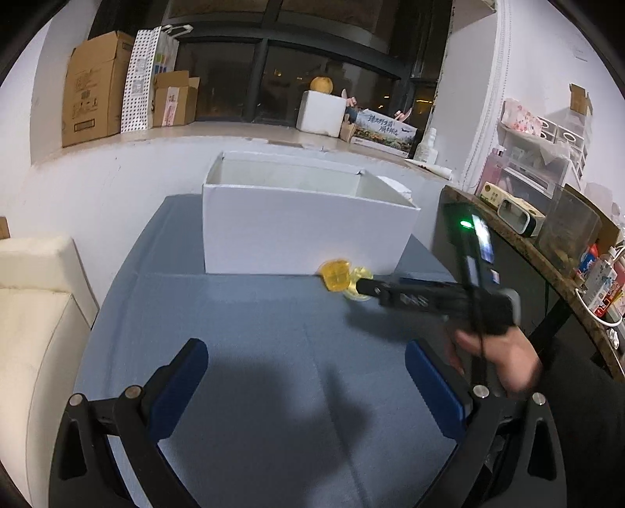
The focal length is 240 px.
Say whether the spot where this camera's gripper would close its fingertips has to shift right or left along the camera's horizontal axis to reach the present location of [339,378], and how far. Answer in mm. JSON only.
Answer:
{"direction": "right", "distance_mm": 30}

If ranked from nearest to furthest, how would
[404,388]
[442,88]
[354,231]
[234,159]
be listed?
[404,388] < [354,231] < [234,159] < [442,88]

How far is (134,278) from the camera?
0.835 ft

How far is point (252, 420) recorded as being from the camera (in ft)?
0.54

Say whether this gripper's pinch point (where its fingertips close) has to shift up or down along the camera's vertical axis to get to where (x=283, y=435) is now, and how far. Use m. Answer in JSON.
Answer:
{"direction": "down", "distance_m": 0.098}

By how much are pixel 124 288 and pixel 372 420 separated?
1.030 feet

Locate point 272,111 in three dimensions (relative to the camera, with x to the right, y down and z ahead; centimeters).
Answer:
(-16.2, -73.2, 92.1)

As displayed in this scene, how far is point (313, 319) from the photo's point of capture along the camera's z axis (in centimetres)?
27.2

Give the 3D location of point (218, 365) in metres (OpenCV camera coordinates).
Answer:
(-0.083, 0.088, 0.199)

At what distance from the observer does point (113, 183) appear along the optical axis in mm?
440

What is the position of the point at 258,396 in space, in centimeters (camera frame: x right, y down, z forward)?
(-4.3, 10.9, 18.5)

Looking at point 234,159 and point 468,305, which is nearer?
point 468,305

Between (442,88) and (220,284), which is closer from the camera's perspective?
(220,284)

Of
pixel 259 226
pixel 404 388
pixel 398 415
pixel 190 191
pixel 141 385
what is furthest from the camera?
pixel 190 191

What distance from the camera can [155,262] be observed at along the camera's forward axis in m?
0.29

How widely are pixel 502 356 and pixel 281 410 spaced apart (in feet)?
0.63

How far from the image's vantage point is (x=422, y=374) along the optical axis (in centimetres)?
9.0

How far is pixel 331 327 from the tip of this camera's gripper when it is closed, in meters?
0.14

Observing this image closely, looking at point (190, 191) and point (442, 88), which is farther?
point (442, 88)

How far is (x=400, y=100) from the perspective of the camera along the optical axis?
944 millimetres

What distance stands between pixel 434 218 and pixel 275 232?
0.74 m

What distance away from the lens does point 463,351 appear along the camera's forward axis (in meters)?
0.19

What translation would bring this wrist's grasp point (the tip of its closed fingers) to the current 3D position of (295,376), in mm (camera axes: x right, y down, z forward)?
(-12, 64, 78)

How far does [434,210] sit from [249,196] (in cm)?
76.1

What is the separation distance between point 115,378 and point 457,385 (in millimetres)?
254

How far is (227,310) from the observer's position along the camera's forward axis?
25.4 cm

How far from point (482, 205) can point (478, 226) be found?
0.63m
